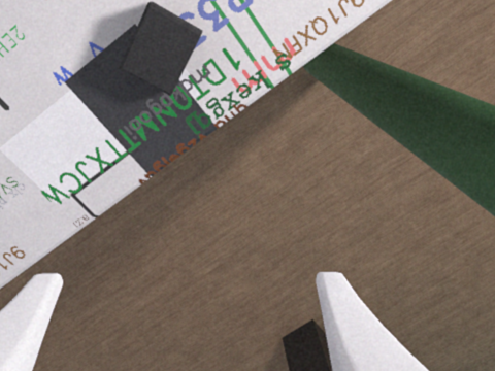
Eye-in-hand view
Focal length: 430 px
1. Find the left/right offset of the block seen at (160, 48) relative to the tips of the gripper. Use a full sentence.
Measured sideways from the fingers, the position of the block seen at (160, 48) is 17mm to the left.
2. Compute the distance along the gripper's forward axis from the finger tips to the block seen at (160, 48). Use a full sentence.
The gripper's remaining advance to be level with the block seen at (160, 48) is 95mm.
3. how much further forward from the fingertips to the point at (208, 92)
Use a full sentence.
Projected onto the approach axis, the distance from the fingertips to the point at (208, 92) comes to 108mm.
